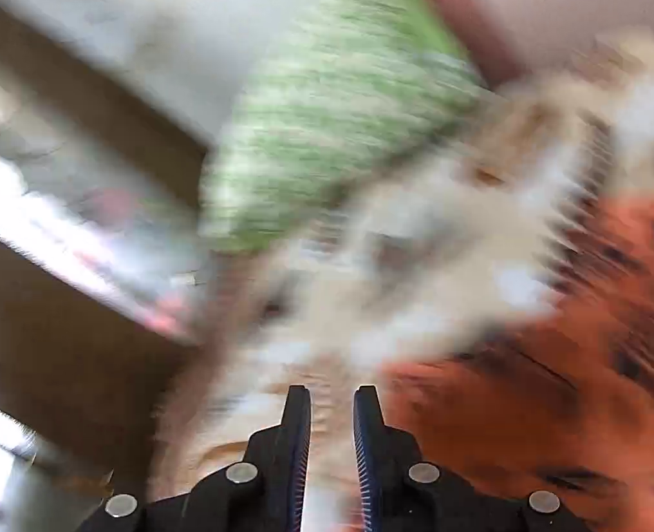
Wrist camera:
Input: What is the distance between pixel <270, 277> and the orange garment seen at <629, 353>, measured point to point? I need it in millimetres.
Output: 533 mm
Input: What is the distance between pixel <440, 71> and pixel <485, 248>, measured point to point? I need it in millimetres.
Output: 239 mm
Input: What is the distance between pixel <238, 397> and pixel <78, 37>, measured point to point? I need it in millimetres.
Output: 1159 mm
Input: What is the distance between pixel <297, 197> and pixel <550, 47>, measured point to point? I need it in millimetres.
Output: 428 mm
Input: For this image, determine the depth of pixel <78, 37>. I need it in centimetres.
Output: 90 cm
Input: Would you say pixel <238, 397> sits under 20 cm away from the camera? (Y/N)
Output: N
